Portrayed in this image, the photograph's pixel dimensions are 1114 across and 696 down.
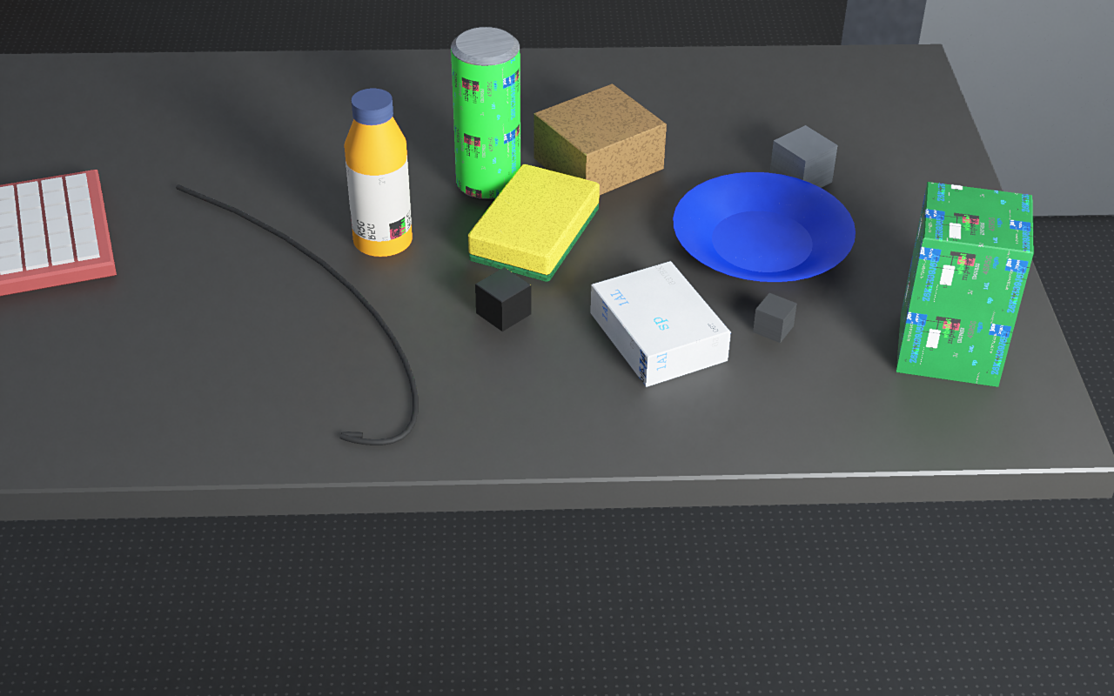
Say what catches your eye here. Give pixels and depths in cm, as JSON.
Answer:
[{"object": "box", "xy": [965, 283], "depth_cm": 108.6}, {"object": "block", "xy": [804, 157], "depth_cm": 128.8}]

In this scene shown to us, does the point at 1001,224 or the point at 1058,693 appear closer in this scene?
the point at 1001,224

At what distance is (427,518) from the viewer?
1886mm

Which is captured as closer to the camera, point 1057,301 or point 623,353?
point 623,353

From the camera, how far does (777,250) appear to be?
125.0cm

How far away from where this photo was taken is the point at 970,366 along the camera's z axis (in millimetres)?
1132

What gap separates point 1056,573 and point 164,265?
1.109m

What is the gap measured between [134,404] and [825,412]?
0.483 metres

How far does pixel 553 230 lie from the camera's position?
122.9 centimetres

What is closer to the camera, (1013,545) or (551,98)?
(551,98)

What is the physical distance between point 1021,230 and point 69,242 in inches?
27.71

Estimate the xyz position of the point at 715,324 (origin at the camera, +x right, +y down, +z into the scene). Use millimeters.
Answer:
(114, -17, 1144)

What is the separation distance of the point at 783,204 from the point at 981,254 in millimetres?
247

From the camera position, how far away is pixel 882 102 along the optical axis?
1418mm

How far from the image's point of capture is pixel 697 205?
1274 mm

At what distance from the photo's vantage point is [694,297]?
116.6 centimetres

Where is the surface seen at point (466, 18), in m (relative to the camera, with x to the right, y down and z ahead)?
(-0.157, -0.568, 2.757)

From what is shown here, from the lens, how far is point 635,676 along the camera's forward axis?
5.635 feet
